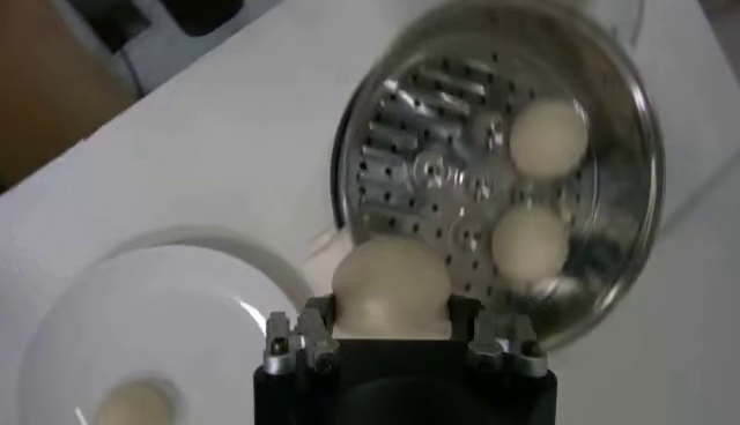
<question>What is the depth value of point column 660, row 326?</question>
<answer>24 inches</answer>
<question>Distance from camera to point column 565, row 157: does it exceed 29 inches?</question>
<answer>Nope</answer>
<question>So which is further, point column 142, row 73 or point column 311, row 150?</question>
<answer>Point column 142, row 73</answer>
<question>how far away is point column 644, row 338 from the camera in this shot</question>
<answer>24 inches</answer>
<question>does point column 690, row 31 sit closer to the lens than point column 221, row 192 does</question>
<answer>Nope</answer>
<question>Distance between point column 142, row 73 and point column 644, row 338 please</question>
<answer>45 inches</answer>
